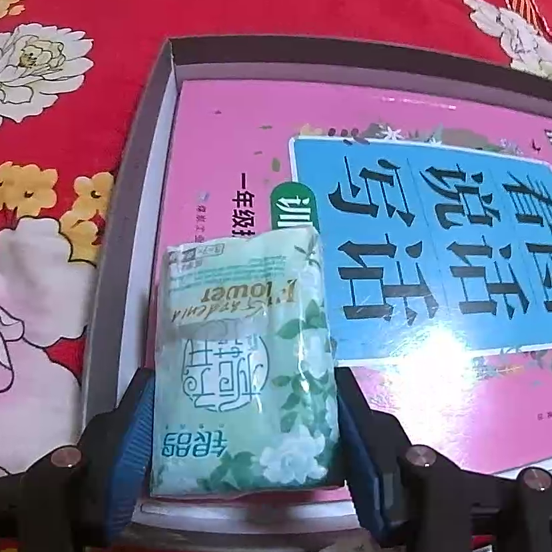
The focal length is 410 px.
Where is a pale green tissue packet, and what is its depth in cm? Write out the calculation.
Location: (245, 387)
Opposite edges: (155, 366), (332, 357)
Apparent span = √((332 − 155)² + (366 − 357)²) = 177 px
True span ≈ 4.9 cm
Depth = focal length × true span / apparent span = 410 × 4.9 / 177 = 11.4 cm
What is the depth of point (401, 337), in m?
0.15
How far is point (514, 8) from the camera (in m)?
0.29
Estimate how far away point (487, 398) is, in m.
0.13
